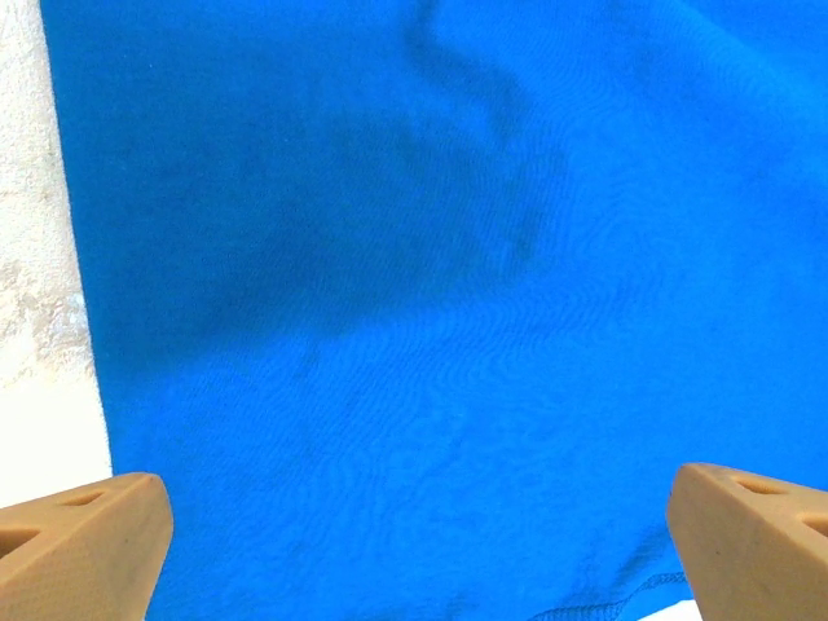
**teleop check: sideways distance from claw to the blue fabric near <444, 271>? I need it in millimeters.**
Right by 10 millimeters.

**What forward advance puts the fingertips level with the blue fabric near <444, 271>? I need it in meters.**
0.084 meters.

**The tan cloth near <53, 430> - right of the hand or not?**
No.

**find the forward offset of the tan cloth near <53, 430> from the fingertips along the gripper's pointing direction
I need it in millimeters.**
40 millimeters.

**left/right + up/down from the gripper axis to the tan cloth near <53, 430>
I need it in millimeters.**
Left by 101 millimeters and down by 20 millimeters.

